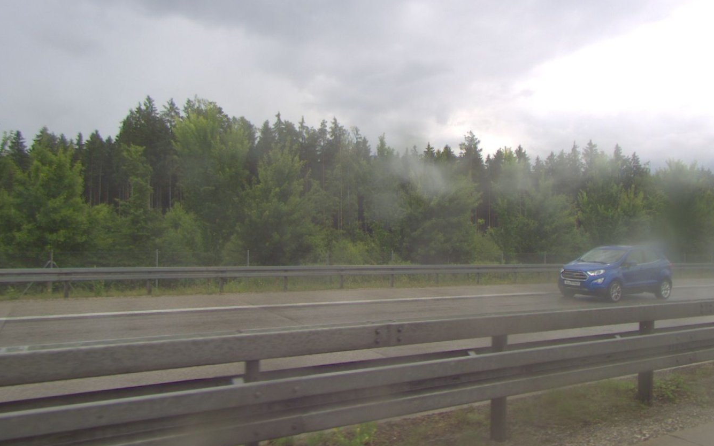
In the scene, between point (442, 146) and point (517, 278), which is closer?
point (517, 278)

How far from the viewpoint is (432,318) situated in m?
3.72

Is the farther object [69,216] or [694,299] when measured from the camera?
[69,216]

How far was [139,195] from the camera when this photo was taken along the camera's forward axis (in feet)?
58.7

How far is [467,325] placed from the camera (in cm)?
386

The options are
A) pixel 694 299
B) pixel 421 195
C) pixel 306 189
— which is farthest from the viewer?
pixel 421 195

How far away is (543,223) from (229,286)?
16599 mm

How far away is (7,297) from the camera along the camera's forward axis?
12.5 meters

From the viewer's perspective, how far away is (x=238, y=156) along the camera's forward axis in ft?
59.5

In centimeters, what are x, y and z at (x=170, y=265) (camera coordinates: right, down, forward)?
(-521, 114, 1476)

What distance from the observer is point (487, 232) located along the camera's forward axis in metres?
26.3

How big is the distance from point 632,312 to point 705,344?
2.80 ft

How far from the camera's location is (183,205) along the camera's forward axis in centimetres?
1839

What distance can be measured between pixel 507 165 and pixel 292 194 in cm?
1214

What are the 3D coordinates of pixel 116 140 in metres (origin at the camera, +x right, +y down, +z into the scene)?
(-7.96, -2.60, 17.55)

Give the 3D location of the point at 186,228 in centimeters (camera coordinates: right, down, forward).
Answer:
(-605, 20, 1869)

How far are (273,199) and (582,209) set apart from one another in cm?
1917

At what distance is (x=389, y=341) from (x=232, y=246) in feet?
55.7

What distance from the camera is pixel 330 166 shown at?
21.5 metres

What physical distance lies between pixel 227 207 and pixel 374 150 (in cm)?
659

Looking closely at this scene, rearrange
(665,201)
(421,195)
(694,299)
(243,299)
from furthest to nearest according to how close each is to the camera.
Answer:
(665,201) > (421,195) > (243,299) > (694,299)

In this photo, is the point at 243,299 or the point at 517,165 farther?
the point at 517,165

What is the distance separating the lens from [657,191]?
33389 millimetres
